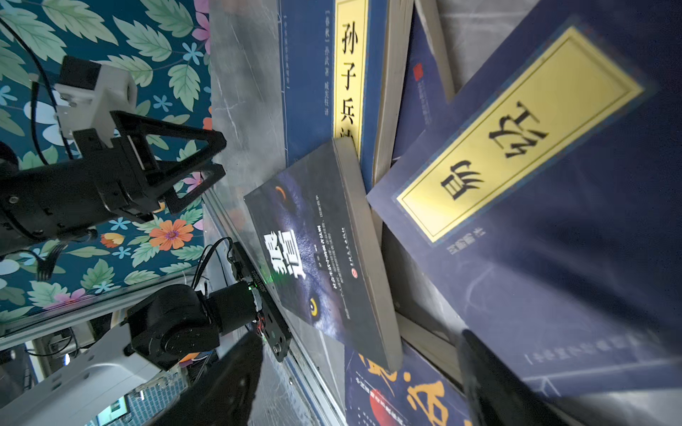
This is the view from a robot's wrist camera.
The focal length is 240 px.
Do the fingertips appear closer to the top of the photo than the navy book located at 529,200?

No

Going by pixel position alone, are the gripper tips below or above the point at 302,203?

Below

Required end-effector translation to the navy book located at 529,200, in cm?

Right by 7.5 centimeters; up by 4.3 centimeters; forward by 3.0 centimeters

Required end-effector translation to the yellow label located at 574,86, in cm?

Right by 7.9 centimeters; up by 8.5 centimeters; forward by 3.2 centimeters

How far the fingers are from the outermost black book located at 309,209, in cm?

11.3 centimeters

